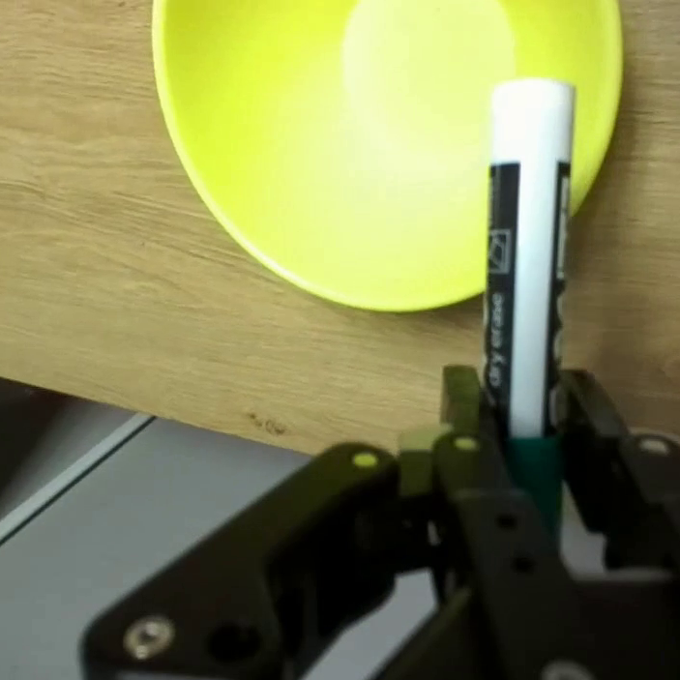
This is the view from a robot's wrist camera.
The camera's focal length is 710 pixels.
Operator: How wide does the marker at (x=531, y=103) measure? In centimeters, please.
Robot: 1.6 centimeters
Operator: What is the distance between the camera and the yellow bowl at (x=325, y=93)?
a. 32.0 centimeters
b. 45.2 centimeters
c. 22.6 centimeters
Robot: a
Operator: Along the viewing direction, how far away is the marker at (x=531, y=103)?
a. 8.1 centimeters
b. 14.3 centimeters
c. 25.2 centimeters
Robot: b
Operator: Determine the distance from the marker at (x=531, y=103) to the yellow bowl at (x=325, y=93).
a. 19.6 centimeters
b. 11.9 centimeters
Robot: a
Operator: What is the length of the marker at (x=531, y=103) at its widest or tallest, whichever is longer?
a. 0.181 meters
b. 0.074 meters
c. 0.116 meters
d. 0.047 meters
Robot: b
